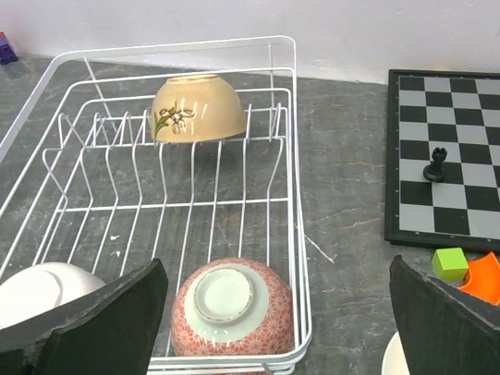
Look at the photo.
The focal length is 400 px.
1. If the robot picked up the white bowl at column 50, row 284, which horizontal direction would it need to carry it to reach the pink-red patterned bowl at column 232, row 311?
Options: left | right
right
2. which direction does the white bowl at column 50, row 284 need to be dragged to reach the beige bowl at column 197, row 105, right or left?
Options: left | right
right
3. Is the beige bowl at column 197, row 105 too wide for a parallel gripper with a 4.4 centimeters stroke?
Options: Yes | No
Yes
